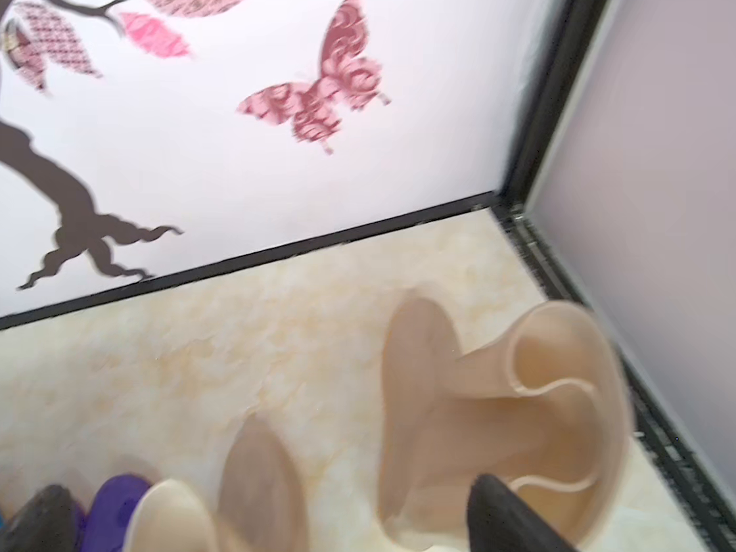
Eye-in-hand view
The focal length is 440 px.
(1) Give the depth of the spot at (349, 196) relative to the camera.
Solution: 64.9 cm
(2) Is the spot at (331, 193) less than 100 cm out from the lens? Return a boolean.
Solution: true
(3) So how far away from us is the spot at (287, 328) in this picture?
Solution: 57.0 cm
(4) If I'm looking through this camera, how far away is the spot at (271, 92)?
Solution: 49.7 cm
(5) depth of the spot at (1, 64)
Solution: 36.1 cm
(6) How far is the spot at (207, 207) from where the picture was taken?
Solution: 57.7 cm
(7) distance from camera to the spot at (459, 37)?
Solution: 53.6 cm
